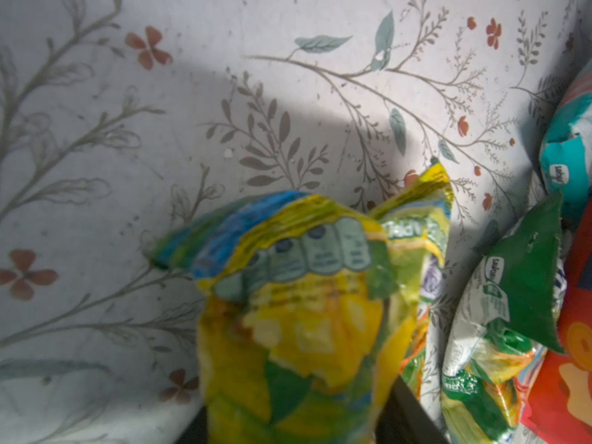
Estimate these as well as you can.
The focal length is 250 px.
> Does the camera see the spot at column 590, row 65 from a shorter distance than the spot at column 130, row 20?
No.
> Assess if the spot at column 241, row 114 is at a larger distance from the camera than the spot at column 373, row 394.
Yes.
> From where this photo was taken, how far away is the spot at column 427, row 421? No need to be exact.
62 millimeters.
> Report the point-to-point distance between the spot at column 590, row 65 and the spot at column 130, row 20. No need to be exact.
279 millimeters.
> Estimate the distance from the camera to the spot at column 34, row 239. No need to be exact.
78 millimeters.
